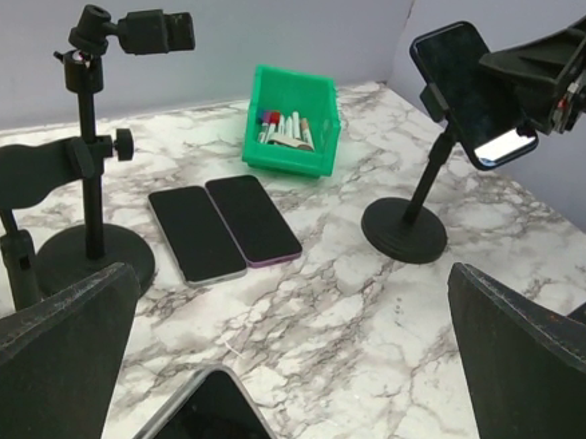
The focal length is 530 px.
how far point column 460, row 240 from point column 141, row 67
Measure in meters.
0.494 m
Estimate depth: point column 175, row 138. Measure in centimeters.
73.0 cm
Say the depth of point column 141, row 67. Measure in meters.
0.726 m
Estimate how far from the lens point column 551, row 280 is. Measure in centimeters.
66.2 cm
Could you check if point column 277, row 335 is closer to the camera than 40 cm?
nope
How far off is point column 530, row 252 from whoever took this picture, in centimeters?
69.8 cm
